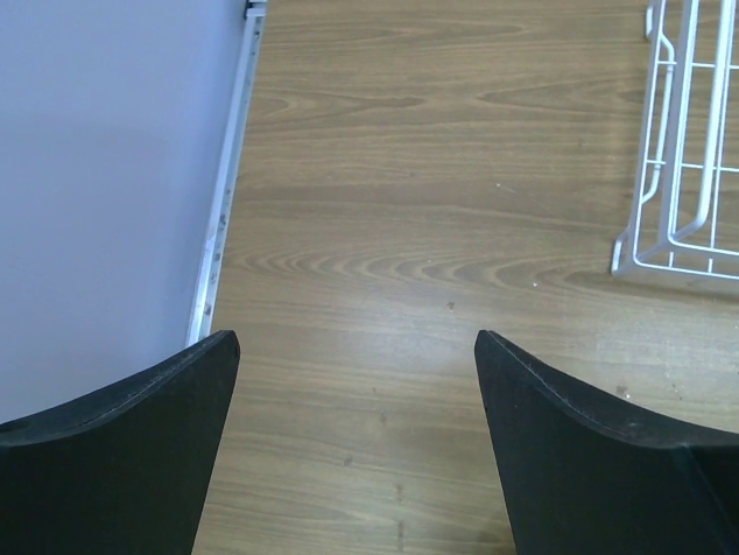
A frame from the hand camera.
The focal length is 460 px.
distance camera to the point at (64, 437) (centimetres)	6.8
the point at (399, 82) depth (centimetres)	44.5
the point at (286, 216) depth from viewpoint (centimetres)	43.9
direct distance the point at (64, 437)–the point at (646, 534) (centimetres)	8.5
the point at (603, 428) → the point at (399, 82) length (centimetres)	43.0
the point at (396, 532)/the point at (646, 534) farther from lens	point at (396, 532)
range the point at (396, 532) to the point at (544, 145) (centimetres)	35.6
